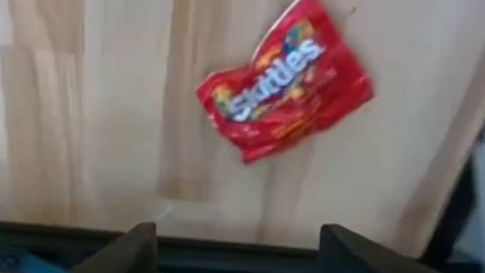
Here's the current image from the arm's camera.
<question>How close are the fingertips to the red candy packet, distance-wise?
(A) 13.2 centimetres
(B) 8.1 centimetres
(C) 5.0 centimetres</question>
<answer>(A) 13.2 centimetres</answer>
